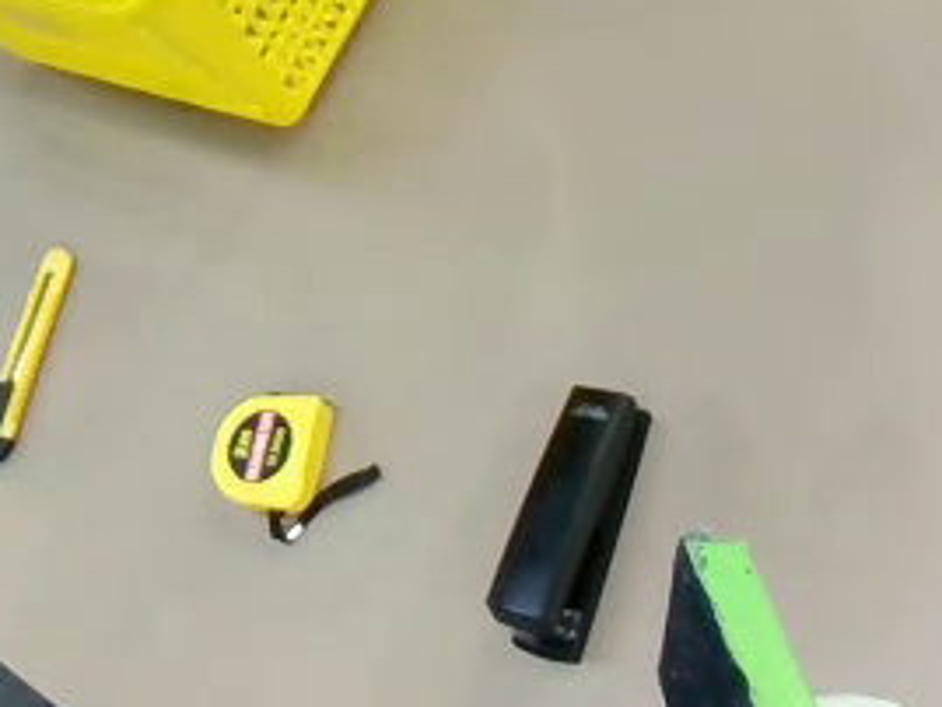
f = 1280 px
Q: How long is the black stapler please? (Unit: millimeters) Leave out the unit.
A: 117
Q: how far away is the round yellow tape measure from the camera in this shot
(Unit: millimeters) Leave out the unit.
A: 638
